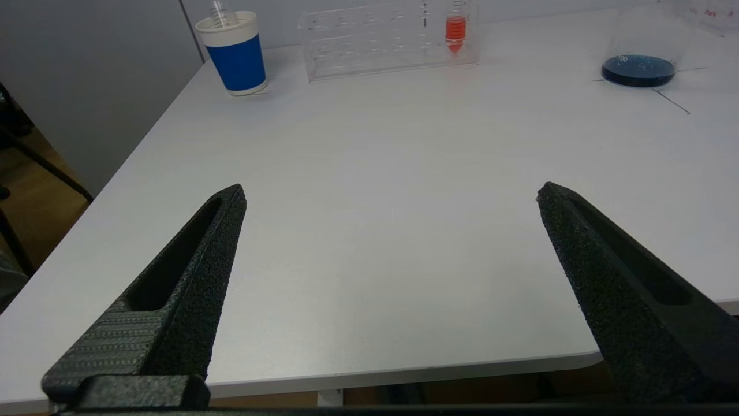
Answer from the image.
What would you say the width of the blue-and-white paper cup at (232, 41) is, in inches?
2.6 inches.
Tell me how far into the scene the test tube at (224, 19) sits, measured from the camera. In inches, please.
19.8 inches.
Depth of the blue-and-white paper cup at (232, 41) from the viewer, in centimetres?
47.2 centimetres.
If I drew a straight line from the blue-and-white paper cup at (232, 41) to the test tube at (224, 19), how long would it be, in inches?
2.3 inches.
